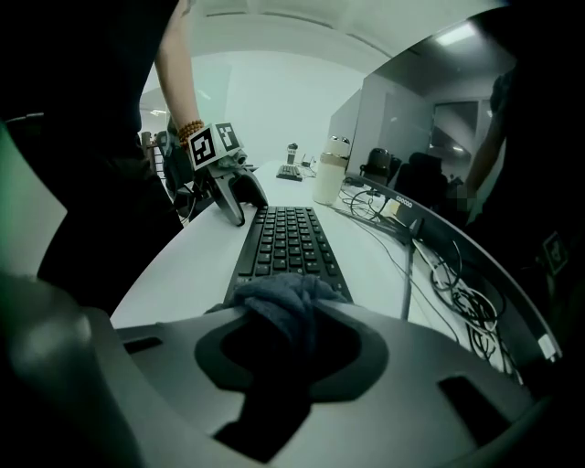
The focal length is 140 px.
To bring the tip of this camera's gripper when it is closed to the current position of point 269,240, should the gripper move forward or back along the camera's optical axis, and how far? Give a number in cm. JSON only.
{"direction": "forward", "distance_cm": 8.9}

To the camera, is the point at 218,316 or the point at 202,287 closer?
the point at 218,316

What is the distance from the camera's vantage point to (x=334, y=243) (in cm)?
25.4

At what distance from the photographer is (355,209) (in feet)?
1.49

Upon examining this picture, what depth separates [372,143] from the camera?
32.0 cm

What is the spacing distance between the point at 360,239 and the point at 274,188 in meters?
0.36

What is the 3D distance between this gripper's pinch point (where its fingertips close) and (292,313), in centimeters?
1.6

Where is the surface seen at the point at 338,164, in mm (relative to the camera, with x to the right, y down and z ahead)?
(135, -198, 363)

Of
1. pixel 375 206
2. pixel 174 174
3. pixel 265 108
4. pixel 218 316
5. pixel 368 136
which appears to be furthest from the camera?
pixel 265 108

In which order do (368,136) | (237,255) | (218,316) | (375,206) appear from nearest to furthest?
(218,316), (237,255), (368,136), (375,206)

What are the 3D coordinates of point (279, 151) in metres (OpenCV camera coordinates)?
(-0.206, -1.328, 2.020)

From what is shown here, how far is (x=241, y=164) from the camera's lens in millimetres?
252

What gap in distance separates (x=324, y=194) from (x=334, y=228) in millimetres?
155

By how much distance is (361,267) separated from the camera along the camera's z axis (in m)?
0.21

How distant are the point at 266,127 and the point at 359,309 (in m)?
2.50

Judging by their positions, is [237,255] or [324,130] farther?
[324,130]

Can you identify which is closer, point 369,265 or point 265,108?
point 369,265

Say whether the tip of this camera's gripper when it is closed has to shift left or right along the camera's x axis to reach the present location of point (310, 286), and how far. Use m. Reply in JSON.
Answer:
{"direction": "right", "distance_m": 0.023}

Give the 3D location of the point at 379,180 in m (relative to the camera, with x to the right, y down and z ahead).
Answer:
(0.218, -0.132, 0.296)

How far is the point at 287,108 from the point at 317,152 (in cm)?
84.7

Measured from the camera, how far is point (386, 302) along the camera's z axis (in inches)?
5.99

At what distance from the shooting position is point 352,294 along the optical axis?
16.1 cm

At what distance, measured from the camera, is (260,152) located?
2029 mm

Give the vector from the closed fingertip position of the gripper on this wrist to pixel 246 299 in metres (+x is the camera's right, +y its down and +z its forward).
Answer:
(-0.027, -0.003, -0.012)

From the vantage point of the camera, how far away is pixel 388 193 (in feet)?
0.85

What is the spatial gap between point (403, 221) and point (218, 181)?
0.53 meters

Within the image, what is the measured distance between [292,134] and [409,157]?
221.7 cm
